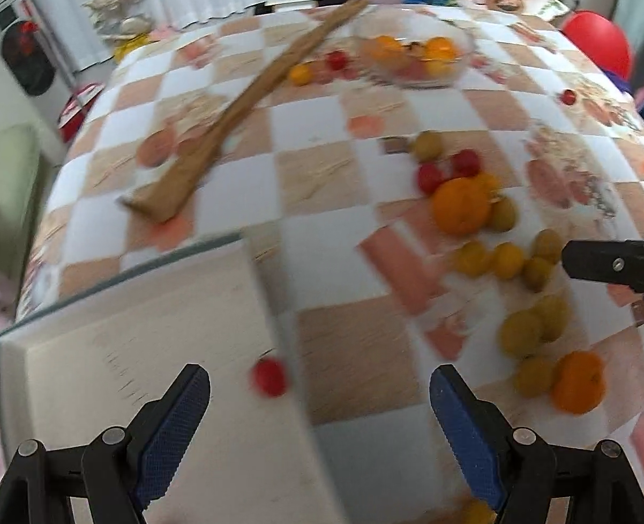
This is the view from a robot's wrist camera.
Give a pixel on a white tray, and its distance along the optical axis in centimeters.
(144, 341), 18.1 cm
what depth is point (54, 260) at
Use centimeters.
21.5
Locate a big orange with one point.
(461, 206)
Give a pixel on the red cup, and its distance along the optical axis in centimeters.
can't see any red cup
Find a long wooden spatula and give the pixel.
(236, 110)
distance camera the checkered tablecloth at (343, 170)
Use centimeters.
24.0
